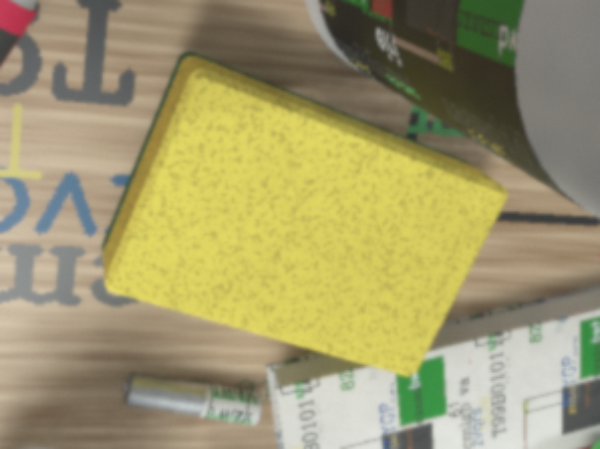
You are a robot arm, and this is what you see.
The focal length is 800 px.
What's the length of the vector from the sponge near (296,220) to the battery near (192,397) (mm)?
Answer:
That's roughly 73 millimetres.
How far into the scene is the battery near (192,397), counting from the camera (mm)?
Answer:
259 millimetres, roughly.
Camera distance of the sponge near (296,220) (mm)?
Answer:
About 225 millimetres from the camera.
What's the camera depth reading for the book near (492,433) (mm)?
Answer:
It's 291 millimetres away.
